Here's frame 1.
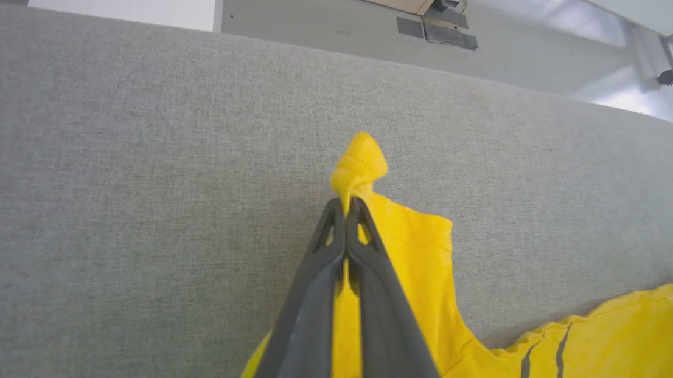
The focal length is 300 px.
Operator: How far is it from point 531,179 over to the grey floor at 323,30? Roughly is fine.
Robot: 56 cm
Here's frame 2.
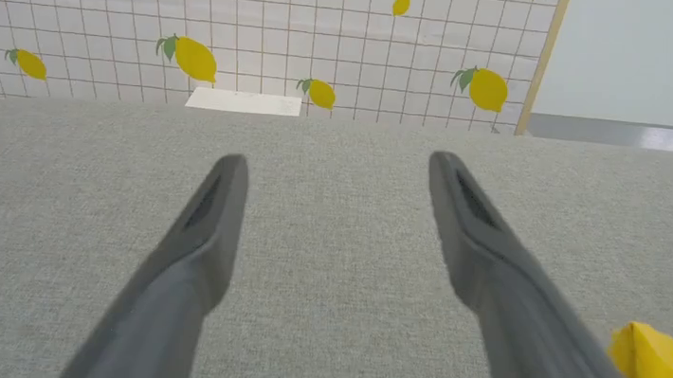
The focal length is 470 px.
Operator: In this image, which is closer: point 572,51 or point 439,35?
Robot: Point 439,35
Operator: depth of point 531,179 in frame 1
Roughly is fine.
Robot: 23 cm
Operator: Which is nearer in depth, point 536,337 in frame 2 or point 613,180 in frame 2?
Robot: Point 536,337 in frame 2
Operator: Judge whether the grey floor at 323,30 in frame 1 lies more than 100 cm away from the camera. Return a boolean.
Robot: False
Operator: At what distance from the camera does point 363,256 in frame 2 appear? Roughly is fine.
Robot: 27 cm
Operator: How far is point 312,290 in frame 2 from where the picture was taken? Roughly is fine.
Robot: 25 cm
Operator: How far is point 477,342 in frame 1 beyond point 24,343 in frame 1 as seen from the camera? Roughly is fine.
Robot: 5 cm
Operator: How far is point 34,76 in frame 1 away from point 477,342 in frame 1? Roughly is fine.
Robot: 27 cm
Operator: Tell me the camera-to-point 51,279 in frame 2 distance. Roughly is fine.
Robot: 24 cm
